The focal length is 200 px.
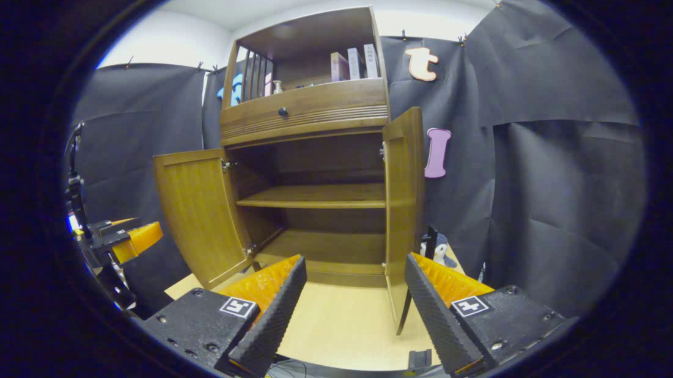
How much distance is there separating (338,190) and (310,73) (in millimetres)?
698

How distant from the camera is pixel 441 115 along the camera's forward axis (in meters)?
0.88

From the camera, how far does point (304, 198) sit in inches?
26.06

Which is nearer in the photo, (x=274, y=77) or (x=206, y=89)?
(x=274, y=77)

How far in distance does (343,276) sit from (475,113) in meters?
1.18

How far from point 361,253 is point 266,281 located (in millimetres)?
675

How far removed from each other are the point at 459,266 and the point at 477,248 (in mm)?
507

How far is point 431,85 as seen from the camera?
0.86 m

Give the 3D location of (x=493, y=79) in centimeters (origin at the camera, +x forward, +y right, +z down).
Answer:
(57.0, 76.3, -61.4)

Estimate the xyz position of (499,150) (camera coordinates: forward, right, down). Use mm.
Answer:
(728, 842, -221)

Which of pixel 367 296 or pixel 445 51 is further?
pixel 445 51

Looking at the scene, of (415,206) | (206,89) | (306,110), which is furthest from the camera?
(206,89)

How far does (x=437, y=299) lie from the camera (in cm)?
7.9

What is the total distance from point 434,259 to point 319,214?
0.59 meters

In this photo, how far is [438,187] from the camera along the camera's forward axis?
0.99m

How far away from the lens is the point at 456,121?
881 millimetres

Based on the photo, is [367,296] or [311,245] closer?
[367,296]

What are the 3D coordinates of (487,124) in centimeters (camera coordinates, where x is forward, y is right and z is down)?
(75.4, 80.1, -39.1)

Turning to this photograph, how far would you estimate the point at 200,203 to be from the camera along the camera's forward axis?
0.53 m

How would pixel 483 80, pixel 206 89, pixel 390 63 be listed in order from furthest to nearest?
pixel 206 89 > pixel 390 63 > pixel 483 80

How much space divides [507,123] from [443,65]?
56.6 cm

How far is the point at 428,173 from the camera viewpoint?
0.97 meters

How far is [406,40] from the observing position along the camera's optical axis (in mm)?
816
